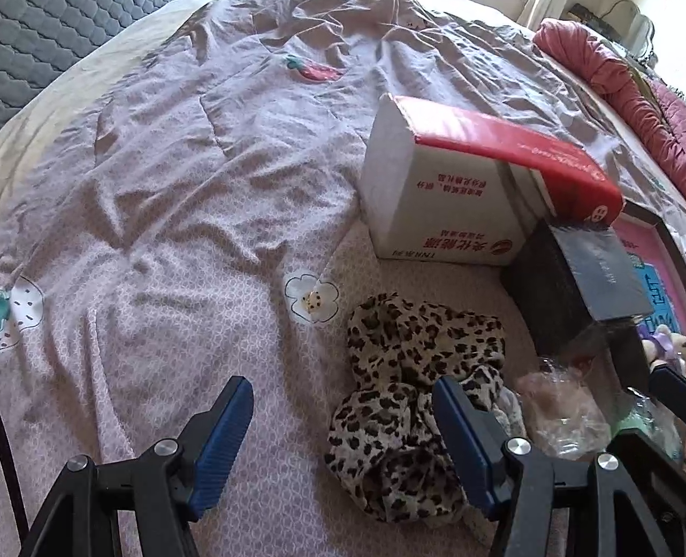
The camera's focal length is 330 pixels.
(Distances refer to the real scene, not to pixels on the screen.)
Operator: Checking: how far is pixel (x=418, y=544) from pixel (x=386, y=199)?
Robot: About 0.180 meters
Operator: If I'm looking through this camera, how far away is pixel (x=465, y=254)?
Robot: About 0.201 meters
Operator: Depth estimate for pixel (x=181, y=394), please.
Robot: About 0.129 meters
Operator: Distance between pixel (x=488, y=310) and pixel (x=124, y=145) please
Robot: About 0.298 meters
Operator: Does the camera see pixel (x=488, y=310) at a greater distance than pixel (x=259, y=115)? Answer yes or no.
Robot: No
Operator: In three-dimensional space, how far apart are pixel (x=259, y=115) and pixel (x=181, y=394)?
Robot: About 0.233 meters
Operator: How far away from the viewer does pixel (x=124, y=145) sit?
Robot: About 0.207 meters
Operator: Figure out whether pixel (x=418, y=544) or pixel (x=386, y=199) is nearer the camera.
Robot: Pixel (x=418, y=544)
